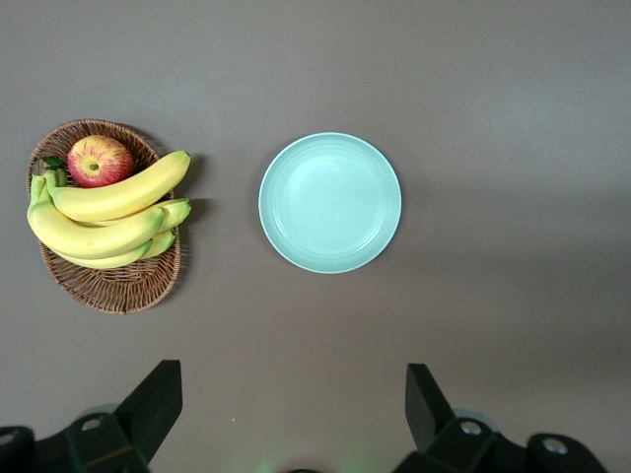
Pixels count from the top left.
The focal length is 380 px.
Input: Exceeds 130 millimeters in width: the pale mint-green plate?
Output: yes
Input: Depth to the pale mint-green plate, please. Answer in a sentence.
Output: The pale mint-green plate has a depth from the camera of 553 millimeters.
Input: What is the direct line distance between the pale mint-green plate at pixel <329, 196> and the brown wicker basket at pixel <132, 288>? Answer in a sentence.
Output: Going straight from the pale mint-green plate at pixel <329, 196> to the brown wicker basket at pixel <132, 288> covers 333 millimeters.
